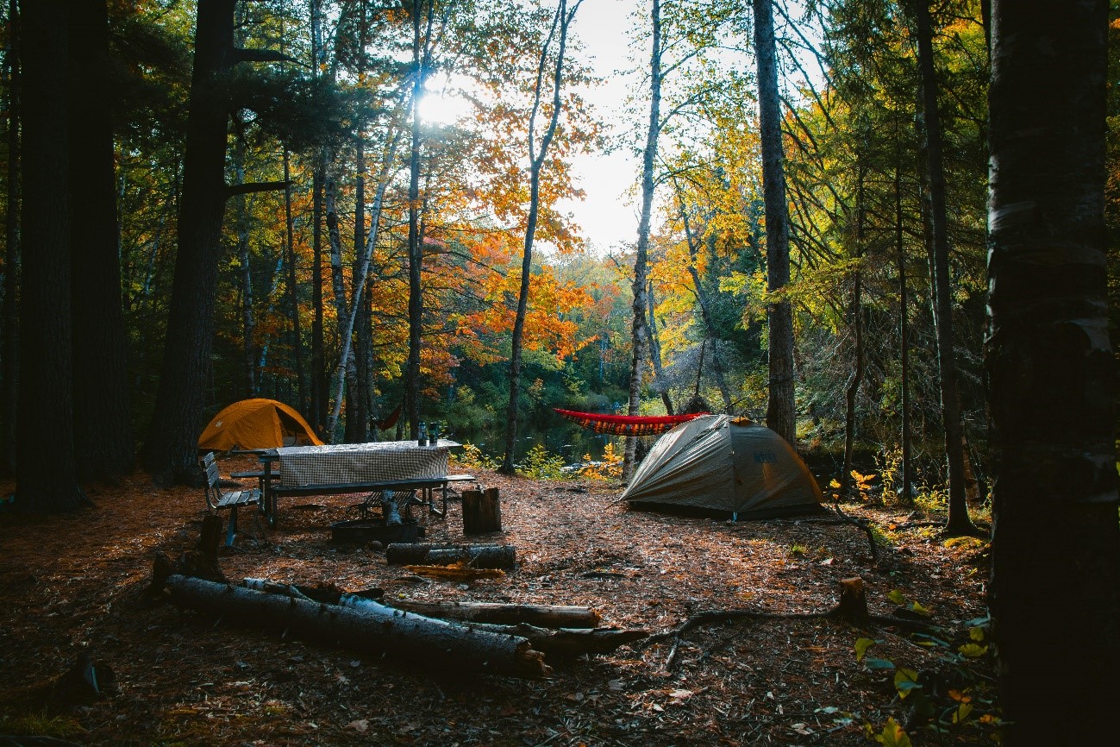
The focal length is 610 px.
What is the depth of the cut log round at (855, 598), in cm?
321.7
